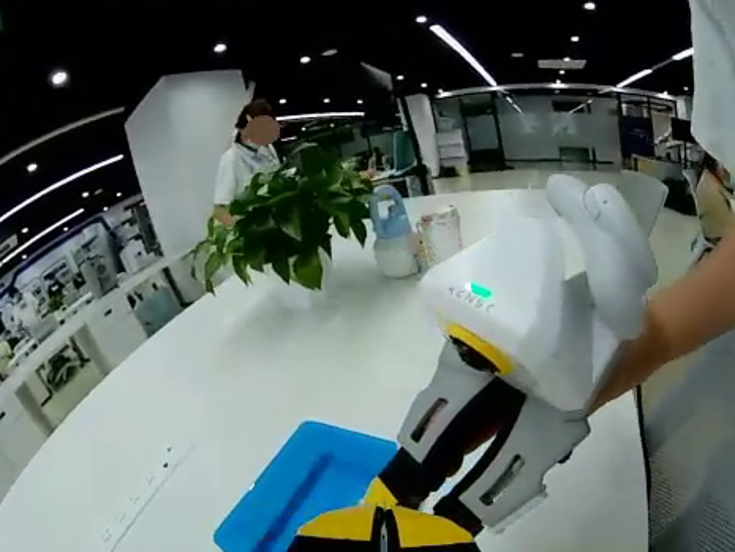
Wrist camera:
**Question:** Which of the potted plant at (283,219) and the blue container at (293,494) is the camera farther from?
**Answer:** the potted plant

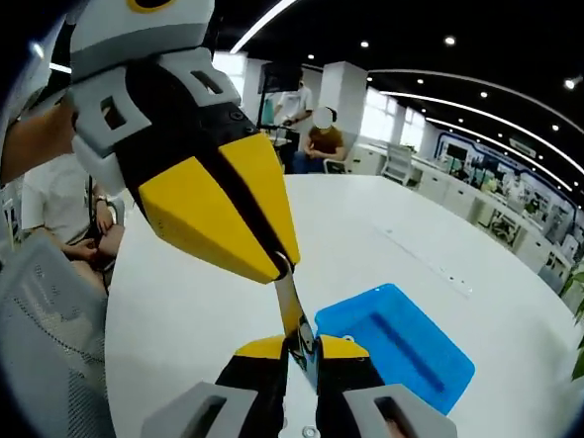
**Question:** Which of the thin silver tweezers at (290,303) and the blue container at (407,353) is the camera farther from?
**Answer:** the blue container

